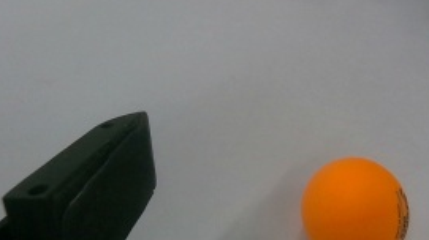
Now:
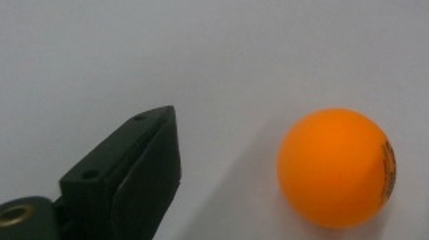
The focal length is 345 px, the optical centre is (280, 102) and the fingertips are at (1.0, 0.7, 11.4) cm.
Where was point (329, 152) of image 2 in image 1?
[348, 194]
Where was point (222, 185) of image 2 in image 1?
[244, 225]
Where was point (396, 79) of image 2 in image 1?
[409, 133]
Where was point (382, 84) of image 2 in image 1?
[396, 137]
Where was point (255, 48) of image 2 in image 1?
[278, 100]
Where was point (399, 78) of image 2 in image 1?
[412, 131]
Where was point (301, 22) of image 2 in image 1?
[321, 78]
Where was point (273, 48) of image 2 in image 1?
[294, 101]
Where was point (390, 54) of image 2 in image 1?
[403, 109]
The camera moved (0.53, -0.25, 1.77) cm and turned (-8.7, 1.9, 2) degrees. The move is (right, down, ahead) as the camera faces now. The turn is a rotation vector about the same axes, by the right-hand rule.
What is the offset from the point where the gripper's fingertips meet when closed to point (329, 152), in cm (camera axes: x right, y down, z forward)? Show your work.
Match in image 1: (348, 194)
Lens distortion: small
Corrected for the turn = (348, 194) rotated by (8.7, -1.9, -2) degrees = (337, 137)
Shift in y = 137 - 152 = -15 px
Pixels from centre = 137 - 102 = 35 px
Depth = (focal length × move down - pixels from centre × move ahead) / shift = (345 × (-0.25) - 35 × 1.77) / (-15) = (-86.25 - 61.95) / (-15) = -148.2 / (-15) = 9.9 cm
Right of the camera = (x - centre x) × depth / focal length = (329 - 280) × 9.9 / 345 = 1.4 cm
Down from the camera = (y - centre y) × depth / focal length = (152 - 102) × 9.9 / 345 = 1.4 cm
Offset = (right, down, depth) - fingertips = (1.4, 1.4, 9.9) - (1.0, 0.7, 11.4) = (0.4, 0.7, -1.5) cm
Would closing now pinch that exact spot? yes
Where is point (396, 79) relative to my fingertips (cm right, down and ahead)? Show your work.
Match in image 1: (409, 133)
Lens distortion: small
Corrected for the turn = (409, 133) rotated by (8.7, -1.9, -2) degrees = (396, 76)
Shift in y = 76 - 79 = -3 px, too small to triangulate
Estimated depth ≈ 18.5 cm
Right of the camera = (x - centre x) × depth / focal length = (396 - 280) × 18.5 / 345 = 6.2 cm
Down from the camera = (y - centre y) × depth / focal length = (79 - 102) × 18.5 / 345 = -1.2 cm
Offset = (right, down, depth) - fingertips = (6.2, -1.2, 18.5) - (1.0, 0.7, 11.4) = (5.2, -1.9, 7.1) cm
Would closing now pinch that exact spot? no
